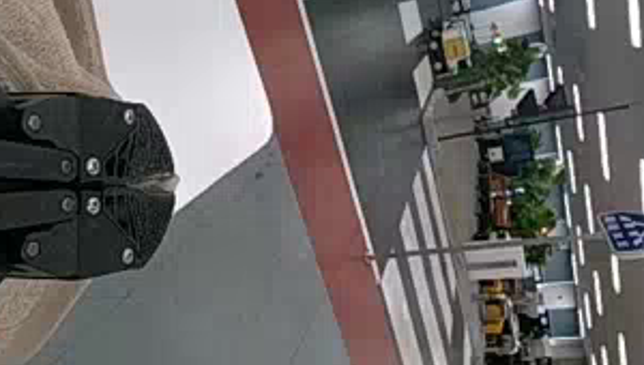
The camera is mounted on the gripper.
Which has the larger distance to the camera, the surface at (318, 235) or the surface at (443, 284)?
The surface at (443, 284).
Estimate the distance between the camera and the surface at (381, 80). [metres]
Approximately 4.76 m.
Does the surface at (290, 125) appear deeper in the image than the surface at (350, 174)? (yes/no)
No.
Looking at this photo, what's the depth of the surface at (290, 71) in metres?
Approximately 2.70 m.
Could you tell me how far apart the surface at (318, 235) and the surface at (443, 284) really are in metres?
Approximately 3.86 m.
What's the depth to the surface at (267, 147) in metres?
Approximately 2.29 m.
